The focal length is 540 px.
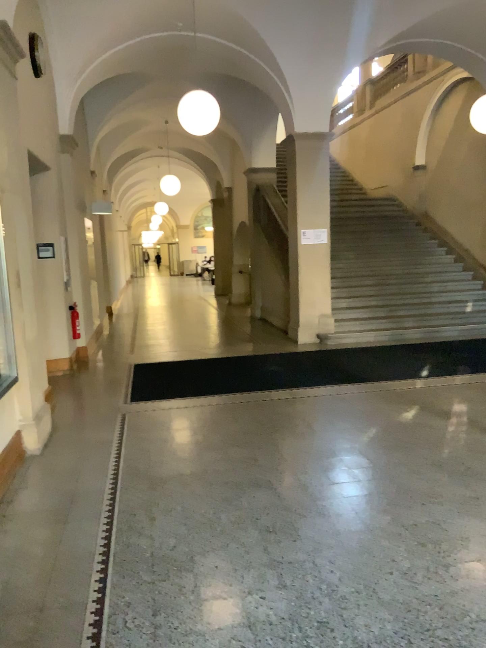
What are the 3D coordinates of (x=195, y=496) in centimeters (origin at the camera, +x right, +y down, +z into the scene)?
(-30, 115, 346)

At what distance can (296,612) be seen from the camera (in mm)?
2338

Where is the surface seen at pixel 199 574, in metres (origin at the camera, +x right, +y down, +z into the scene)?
(-0.20, 1.25, 2.62)

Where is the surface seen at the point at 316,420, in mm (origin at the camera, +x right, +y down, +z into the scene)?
(680, 943, 4938)

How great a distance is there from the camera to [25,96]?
4406mm

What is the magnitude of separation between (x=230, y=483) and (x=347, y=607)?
139 centimetres

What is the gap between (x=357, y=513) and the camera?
316 centimetres

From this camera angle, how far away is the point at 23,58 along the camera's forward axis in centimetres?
439

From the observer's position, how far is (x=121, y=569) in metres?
2.69

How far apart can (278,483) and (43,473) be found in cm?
170

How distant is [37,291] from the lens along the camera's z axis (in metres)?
4.75

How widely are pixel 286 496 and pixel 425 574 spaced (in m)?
1.04

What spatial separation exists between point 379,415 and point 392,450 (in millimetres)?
879

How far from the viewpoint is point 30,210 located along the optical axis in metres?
4.49

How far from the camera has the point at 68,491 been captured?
3584 millimetres

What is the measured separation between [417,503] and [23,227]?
3472mm

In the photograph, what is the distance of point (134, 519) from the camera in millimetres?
3186
